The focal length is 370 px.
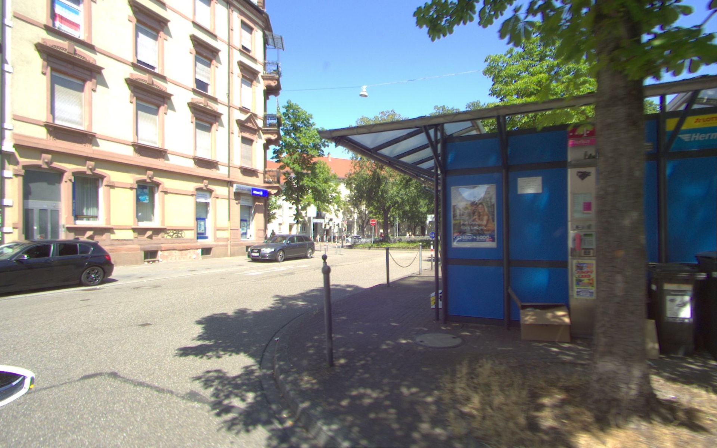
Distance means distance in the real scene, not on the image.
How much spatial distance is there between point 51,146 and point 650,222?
59.9 ft

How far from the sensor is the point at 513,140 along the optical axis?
16.7ft

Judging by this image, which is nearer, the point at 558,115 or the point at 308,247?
the point at 558,115

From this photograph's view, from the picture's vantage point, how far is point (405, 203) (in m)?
37.1

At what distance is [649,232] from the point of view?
242 cm

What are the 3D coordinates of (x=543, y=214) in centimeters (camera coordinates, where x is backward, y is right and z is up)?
(-496, 250, 21)

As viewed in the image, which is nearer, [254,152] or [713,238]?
[713,238]

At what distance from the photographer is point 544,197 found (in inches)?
195

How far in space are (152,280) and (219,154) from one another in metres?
11.3

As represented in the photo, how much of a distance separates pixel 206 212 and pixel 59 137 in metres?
8.19

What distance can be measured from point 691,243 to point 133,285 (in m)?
12.6

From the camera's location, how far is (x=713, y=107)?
4145 mm

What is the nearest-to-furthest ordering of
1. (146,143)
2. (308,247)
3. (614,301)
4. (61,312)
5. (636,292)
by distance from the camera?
(636,292)
(614,301)
(61,312)
(146,143)
(308,247)

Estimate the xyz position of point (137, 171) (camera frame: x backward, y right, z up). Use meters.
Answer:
(-17.31, -10.46, 2.70)

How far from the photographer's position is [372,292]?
8799 mm

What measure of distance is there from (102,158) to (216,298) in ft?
38.3

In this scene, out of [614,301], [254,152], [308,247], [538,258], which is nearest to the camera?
[614,301]

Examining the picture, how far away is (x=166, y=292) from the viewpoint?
30.6 feet

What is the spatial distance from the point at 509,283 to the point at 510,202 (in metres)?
1.07

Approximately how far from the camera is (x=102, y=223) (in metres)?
16.1

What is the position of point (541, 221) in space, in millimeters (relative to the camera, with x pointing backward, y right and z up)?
(-4970, 2471, 123)

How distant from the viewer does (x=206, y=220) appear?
2164 cm

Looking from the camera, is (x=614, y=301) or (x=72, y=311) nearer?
(x=614, y=301)
